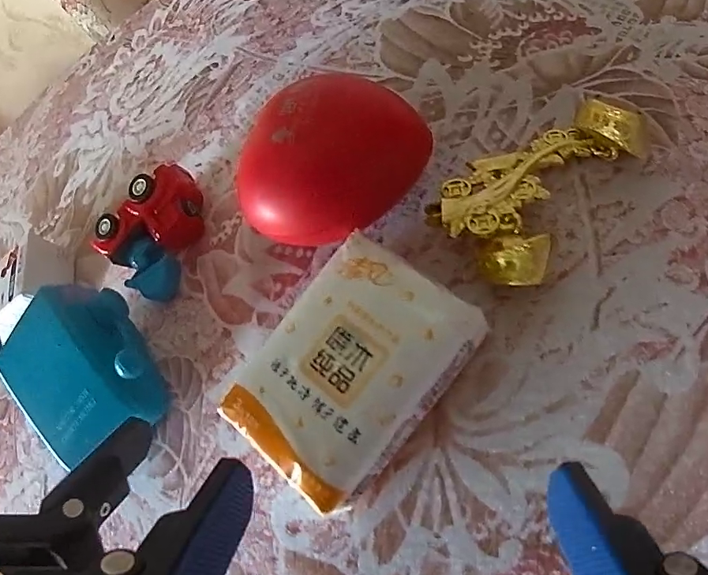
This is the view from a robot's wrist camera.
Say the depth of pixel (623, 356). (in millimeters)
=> 132 mm
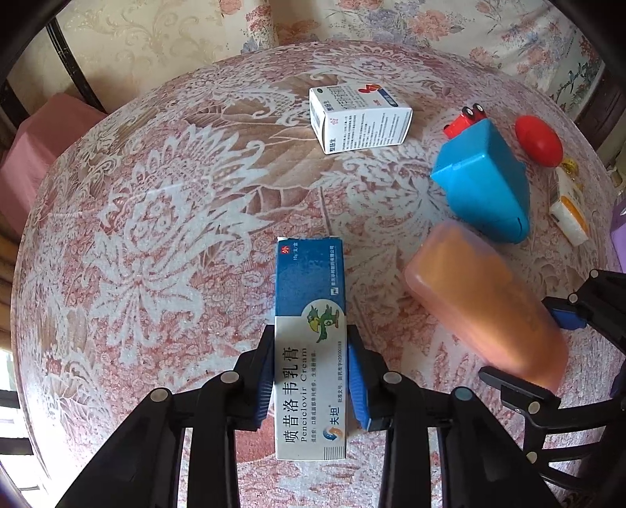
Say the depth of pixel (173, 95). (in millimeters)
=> 220 mm
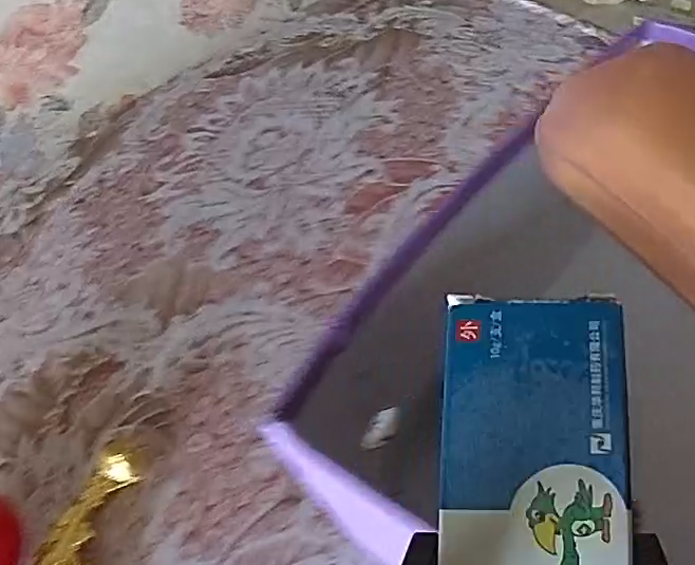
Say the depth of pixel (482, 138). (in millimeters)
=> 394 mm
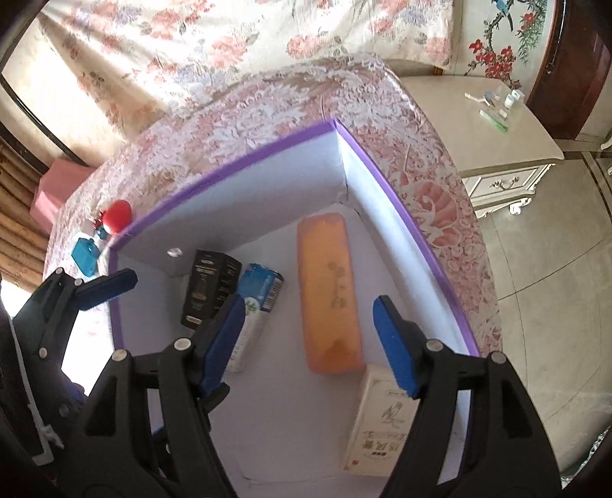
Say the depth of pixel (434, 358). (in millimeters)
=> 64 mm
